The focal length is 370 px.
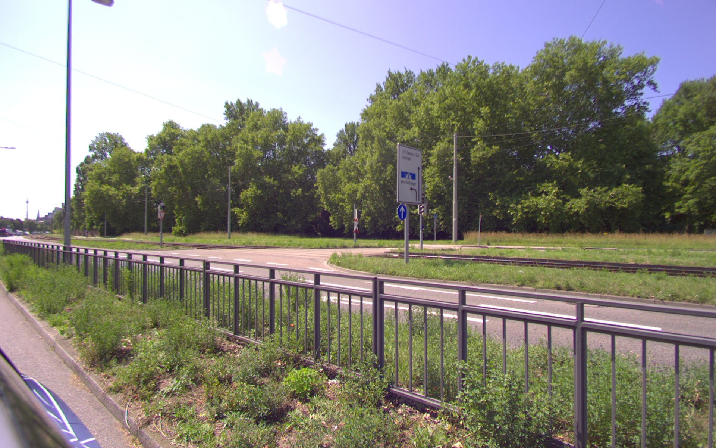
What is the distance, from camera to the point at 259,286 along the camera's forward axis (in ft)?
33.7

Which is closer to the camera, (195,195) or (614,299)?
(614,299)

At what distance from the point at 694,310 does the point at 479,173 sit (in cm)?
3867

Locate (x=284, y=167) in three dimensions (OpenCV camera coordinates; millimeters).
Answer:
(-12184, -9589, 66933)

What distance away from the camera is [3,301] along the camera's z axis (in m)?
7.89

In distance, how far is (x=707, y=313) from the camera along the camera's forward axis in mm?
7300

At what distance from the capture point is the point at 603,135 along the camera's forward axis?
136 ft

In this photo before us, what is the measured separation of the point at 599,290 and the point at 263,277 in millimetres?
9563

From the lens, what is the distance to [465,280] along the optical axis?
442 inches

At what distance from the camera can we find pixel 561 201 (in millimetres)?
36902

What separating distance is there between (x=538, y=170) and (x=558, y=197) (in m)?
6.42

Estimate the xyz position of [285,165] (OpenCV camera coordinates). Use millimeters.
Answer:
(-12164, -10023, 67113)

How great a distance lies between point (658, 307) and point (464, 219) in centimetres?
3562

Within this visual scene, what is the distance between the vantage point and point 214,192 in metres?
64.6

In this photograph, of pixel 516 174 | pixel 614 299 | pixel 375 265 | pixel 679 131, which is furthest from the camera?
pixel 679 131

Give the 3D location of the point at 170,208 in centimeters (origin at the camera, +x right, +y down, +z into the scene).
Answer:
(-3285, -254, 6740)

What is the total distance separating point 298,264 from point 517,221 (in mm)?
28276

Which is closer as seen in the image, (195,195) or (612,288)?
(612,288)

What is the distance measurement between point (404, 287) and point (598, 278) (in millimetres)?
5072

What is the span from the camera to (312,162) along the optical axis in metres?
72.3

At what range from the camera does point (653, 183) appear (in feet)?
129

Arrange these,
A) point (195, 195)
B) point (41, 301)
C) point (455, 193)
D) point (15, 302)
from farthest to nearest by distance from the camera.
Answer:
point (195, 195) > point (455, 193) > point (15, 302) > point (41, 301)

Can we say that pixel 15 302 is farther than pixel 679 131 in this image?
No
